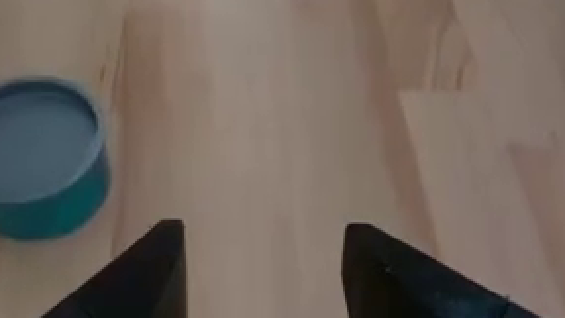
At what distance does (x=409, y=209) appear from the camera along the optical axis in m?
0.289

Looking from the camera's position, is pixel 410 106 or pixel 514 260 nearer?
pixel 514 260

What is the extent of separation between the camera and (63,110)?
0.260 meters

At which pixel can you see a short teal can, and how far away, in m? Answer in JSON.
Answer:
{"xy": [28, 158], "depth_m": 0.245}

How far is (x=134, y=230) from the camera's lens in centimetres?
26.4

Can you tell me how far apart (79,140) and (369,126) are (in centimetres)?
13.9

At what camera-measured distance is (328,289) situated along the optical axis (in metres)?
0.262

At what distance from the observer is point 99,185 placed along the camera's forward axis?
0.846 feet

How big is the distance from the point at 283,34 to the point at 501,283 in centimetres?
16.4

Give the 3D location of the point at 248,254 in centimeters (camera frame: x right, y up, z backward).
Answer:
(-1.5, -4.0, -26.6)

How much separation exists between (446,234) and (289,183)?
7.1 centimetres

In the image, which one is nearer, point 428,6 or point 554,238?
point 554,238

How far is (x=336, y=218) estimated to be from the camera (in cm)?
28.1

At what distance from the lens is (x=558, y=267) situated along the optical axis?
0.283 metres

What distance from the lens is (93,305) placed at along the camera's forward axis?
0.233 feet

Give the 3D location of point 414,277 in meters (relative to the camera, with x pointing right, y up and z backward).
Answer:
(0.017, -0.015, -0.084)

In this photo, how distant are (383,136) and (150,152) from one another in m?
0.111
